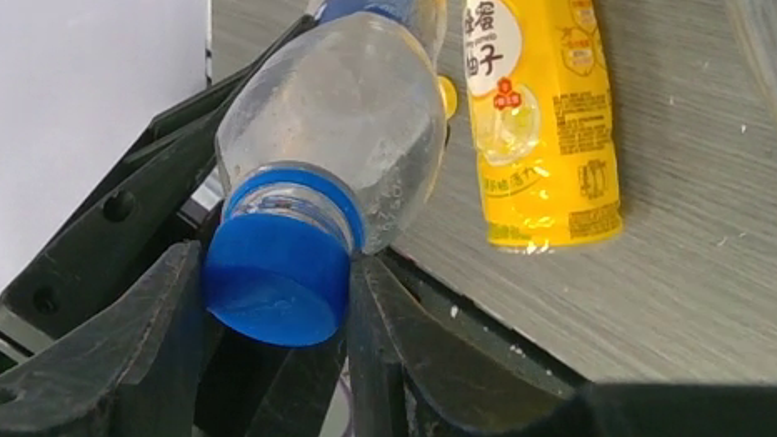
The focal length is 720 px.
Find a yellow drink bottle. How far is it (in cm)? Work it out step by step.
Pixel: (537, 75)
Opposite edges: (464, 44), (596, 27)
Apparent span = √((596 − 464)² + (44 − 27)²) = 133 px
Physical span ≈ 6.3 cm
Depth = focal length × physical span ÷ apparent span = 720 × 6.3 ÷ 133 = 34.1 cm
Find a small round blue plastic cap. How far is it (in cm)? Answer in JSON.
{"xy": [277, 262], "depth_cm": 13.5}
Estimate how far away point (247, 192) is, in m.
0.15
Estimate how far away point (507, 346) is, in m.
0.47
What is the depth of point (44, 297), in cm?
19.2
